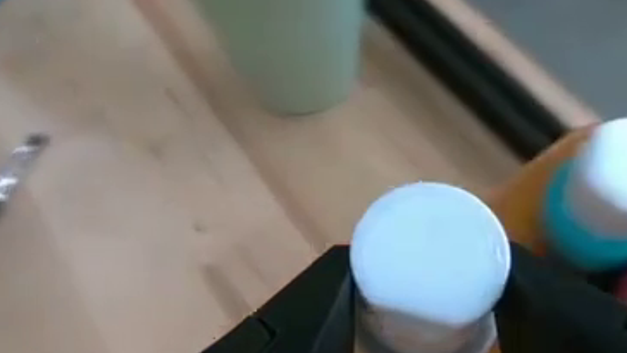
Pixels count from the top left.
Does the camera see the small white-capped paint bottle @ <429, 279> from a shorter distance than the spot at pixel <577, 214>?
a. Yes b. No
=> a
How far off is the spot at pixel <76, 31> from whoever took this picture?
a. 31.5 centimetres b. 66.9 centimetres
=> a
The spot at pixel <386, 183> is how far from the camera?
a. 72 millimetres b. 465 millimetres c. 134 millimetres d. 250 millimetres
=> d
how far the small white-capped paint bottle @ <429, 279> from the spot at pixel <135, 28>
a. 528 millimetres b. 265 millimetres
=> b
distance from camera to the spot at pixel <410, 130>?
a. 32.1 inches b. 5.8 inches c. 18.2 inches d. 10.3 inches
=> d
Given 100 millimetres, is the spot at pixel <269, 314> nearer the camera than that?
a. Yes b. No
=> a
